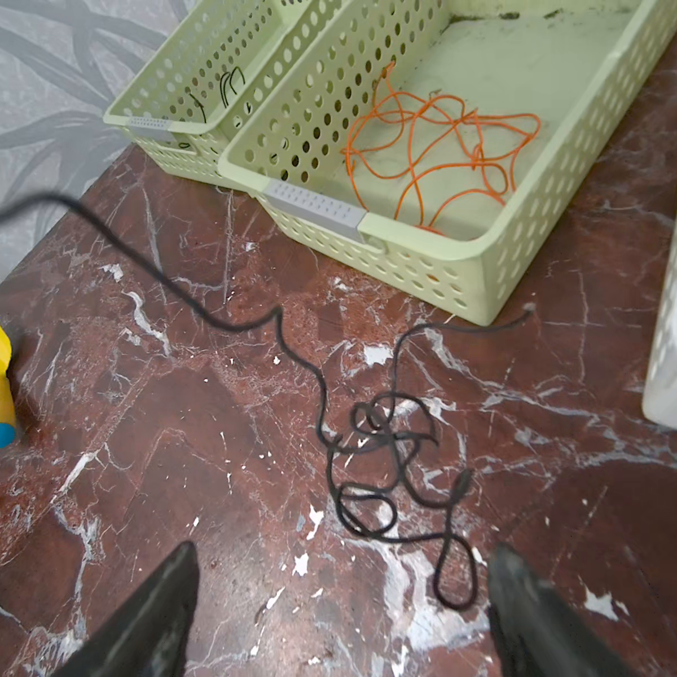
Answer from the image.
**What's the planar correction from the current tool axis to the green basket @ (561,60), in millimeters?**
right by 175mm, up by 136mm

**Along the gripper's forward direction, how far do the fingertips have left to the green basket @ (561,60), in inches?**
approx. 11.4in

